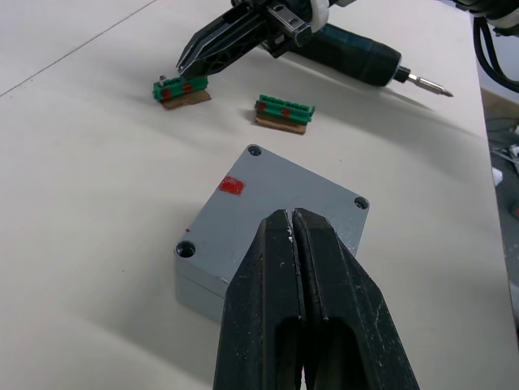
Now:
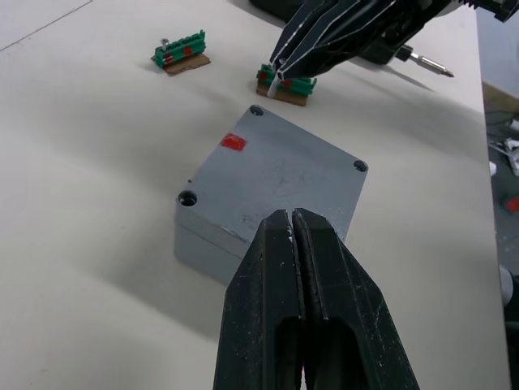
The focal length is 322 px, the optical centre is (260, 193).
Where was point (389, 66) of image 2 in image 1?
[388, 87]
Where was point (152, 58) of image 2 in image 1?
[151, 93]
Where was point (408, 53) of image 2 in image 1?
[406, 74]
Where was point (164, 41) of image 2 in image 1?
[162, 78]
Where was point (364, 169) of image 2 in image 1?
[365, 206]
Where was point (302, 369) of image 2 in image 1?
on the gripper
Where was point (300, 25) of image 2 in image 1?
moved
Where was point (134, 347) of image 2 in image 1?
out of view
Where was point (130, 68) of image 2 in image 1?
[130, 105]
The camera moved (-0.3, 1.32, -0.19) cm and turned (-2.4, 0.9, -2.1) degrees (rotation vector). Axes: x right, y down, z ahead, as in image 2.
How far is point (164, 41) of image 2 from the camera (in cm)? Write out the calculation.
In image 1: (162, 78)
Lens distortion: small
Corrected for the turn = (162, 78) rotated by (2.4, -0.9, 2.1) degrees = (159, 58)
Parallax in y = 58 - 41 = 17 px
Pixels from centre = 58 - 193 = -135 px
Depth = (focal length * move down - pixels from centre * move ahead) / parallax = (322 * 1.32 - (-135) * (-0.19)) / 17 = (425.04 - 25.65) / 17 = 399.39 / 17 = 23.5 cm
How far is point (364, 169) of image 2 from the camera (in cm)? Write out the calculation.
In image 1: (365, 206)
Lens distortion: small
Corrected for the turn = (365, 206) rotated by (2.4, -0.9, 2.1) degrees = (359, 196)
Parallax in y = 196 - 169 = 27 px
Pixels from centre = 196 - 193 = 3 px
Depth = (focal length * move down - pixels from centre * move ahead) / parallax = (322 * 1.32 - 3 * (-0.19)) / 27 = (425.04 - (-0.57)) / 27 = 425.61 / 27 = 15.8 cm
